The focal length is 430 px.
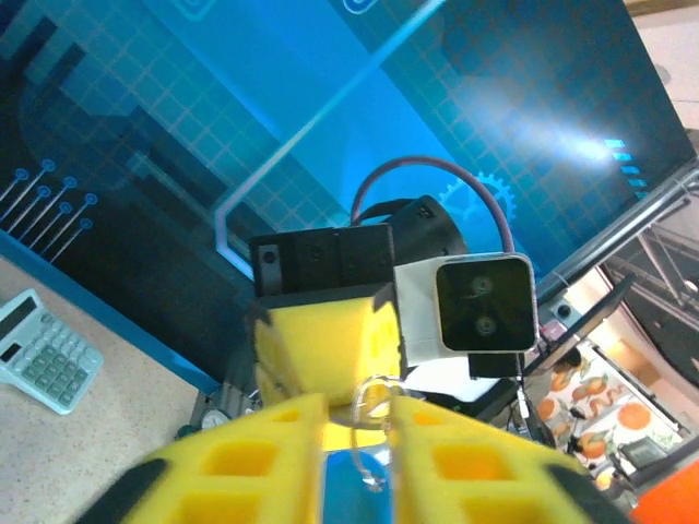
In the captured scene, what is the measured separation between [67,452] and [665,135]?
101.7 centimetres

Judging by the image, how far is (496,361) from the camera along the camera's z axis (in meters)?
0.195

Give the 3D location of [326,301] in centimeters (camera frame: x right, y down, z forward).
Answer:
(-0.8, 1.3, 14.1)

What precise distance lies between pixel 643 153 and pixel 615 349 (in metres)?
4.315

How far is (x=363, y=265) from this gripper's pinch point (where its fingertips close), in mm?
106

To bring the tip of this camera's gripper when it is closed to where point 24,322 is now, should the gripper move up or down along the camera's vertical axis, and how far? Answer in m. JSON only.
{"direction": "down", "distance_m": 0.044}

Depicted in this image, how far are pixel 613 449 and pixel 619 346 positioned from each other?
993 millimetres

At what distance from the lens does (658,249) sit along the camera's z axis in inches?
134.79

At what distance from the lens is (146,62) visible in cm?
59.8

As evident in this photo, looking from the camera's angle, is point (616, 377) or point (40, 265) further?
point (616, 377)

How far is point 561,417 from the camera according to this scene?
4.159 metres

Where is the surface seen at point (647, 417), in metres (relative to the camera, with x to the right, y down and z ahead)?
(2.839, 1.490, 4.010)

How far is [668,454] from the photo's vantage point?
3458 millimetres

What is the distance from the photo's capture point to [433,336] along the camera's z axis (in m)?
0.200

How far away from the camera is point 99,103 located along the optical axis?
0.612 m

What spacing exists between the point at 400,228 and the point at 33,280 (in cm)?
62.8

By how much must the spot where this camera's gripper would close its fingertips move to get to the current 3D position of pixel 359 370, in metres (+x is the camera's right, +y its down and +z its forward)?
(0.002, -0.003, 0.030)

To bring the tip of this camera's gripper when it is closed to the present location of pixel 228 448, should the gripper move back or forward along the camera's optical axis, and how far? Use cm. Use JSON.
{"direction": "back", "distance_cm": 2.3}

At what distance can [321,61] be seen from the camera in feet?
2.042

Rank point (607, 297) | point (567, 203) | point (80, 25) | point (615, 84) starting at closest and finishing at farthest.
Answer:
point (80, 25) → point (607, 297) → point (615, 84) → point (567, 203)

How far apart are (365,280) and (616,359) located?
5.053 metres

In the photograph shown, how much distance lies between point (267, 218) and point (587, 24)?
1.914ft

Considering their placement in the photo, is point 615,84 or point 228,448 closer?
point 228,448

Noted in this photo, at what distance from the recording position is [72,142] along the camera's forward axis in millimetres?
628

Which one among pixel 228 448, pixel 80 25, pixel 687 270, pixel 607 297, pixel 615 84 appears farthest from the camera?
pixel 687 270

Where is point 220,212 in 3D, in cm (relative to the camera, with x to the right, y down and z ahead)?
(-21.2, -8.0, 69.6)

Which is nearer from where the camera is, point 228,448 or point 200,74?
point 228,448
